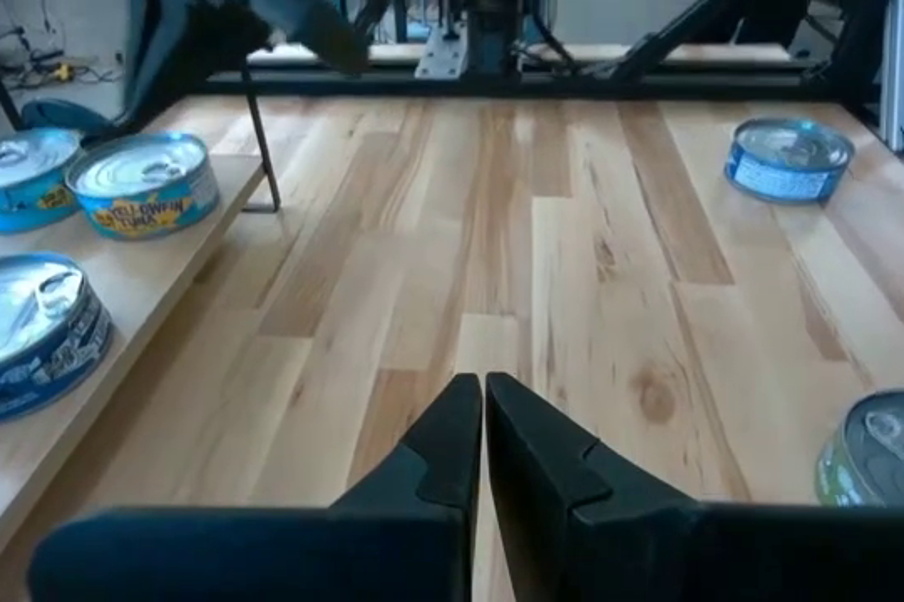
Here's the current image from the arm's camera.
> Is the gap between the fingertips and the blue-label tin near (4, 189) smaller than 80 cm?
yep
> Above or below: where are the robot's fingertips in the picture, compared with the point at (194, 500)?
above
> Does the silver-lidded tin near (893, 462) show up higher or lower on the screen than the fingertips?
lower
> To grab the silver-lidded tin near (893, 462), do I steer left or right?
right
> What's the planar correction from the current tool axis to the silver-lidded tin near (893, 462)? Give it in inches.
right: 7.0 in, down: 3.2 in
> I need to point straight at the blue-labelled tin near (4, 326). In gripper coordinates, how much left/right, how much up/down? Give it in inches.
left: 8.0 in, down: 1.4 in
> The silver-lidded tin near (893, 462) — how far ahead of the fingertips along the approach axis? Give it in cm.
about 9.1 cm
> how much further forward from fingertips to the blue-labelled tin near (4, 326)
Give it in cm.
about 12.4 cm
